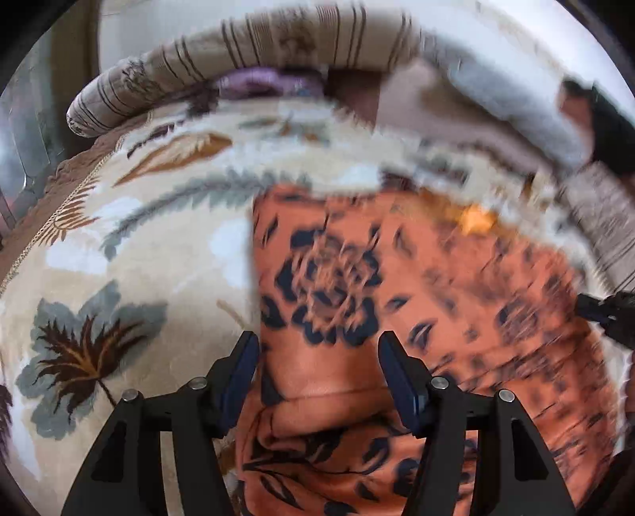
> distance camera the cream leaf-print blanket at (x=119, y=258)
I'd estimate 0.155 m.
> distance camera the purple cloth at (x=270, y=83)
I'd estimate 0.325 m.
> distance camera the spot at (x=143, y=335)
I'd estimate 0.120 m.
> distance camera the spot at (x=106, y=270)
I'd estimate 0.145 m.
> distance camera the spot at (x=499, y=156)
I'd estimate 0.418 m.
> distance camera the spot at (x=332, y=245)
I'd estimate 0.149 m.
